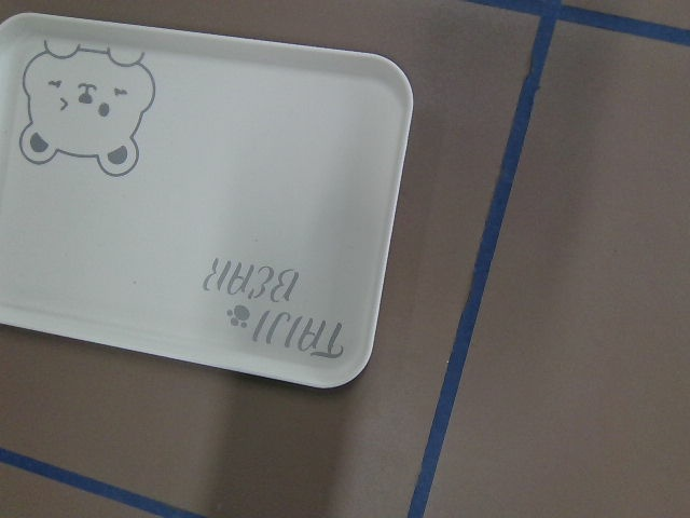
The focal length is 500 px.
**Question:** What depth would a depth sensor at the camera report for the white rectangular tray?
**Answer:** 13.8 inches

